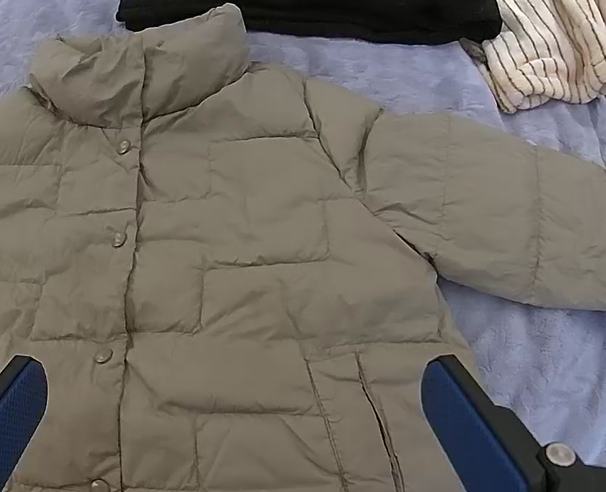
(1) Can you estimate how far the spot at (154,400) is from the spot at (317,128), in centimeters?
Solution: approximately 27.8 centimeters
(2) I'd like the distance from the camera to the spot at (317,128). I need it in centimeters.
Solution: approximately 41.4 centimeters
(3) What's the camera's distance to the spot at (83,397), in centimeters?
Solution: approximately 28.1 centimeters
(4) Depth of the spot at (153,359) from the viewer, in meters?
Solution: approximately 0.303 meters
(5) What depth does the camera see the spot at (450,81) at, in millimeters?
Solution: approximately 467 millimeters
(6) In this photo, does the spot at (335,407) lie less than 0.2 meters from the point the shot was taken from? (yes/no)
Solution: no
